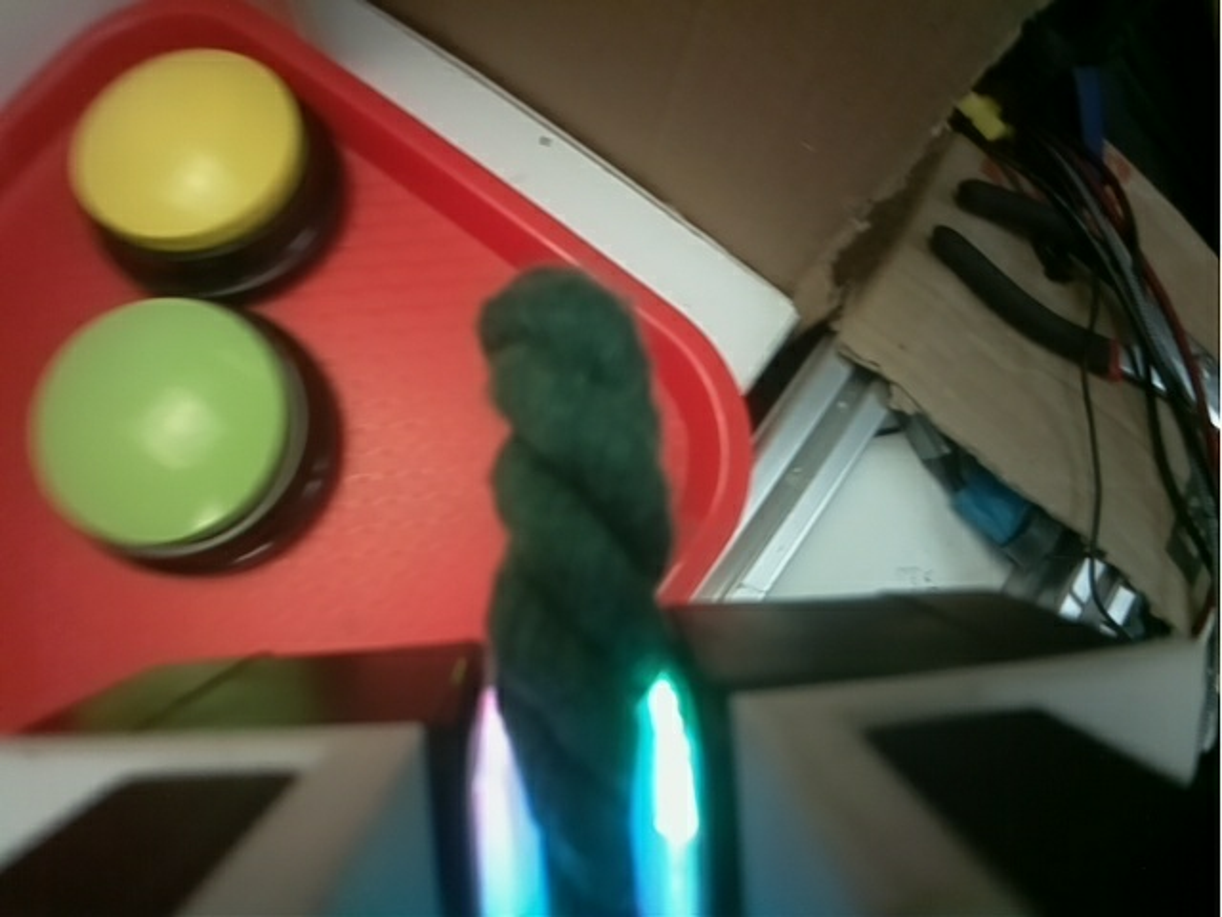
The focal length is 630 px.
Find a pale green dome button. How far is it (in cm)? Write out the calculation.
Pixel: (163, 426)
Edge pixels: (73, 523), (262, 334)
Apparent size = sqrt((262 - 73)^2 + (523 - 334)^2) = 267 px
Real size ≈ 7.3 cm
Distance from the camera = focal length * real size / apparent size = 630 * 7.3 / 267 = 17.2 cm
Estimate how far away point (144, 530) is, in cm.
16.3
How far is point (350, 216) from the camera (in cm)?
21.8
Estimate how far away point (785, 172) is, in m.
0.193
